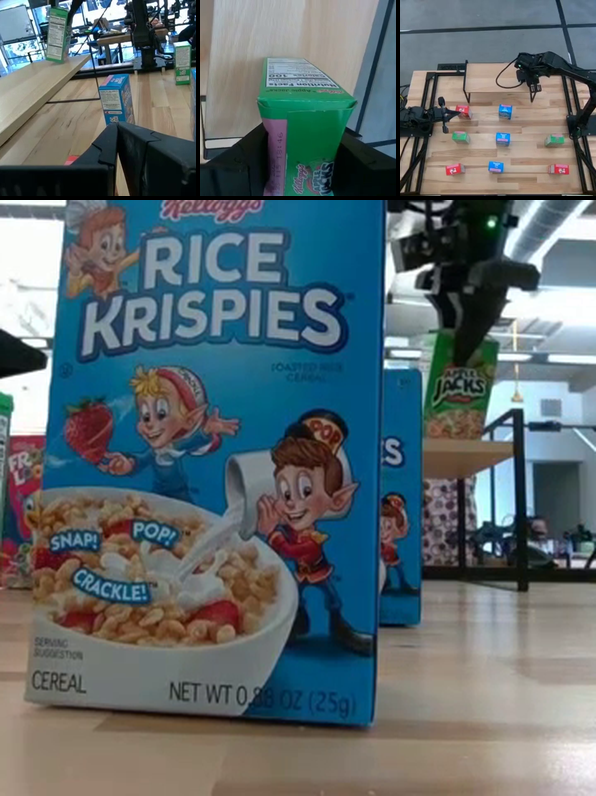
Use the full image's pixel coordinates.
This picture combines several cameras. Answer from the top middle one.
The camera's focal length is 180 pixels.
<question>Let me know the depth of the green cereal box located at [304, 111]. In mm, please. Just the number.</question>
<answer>68</answer>
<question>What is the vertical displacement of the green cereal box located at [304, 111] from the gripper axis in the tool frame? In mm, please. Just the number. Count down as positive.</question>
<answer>-27</answer>
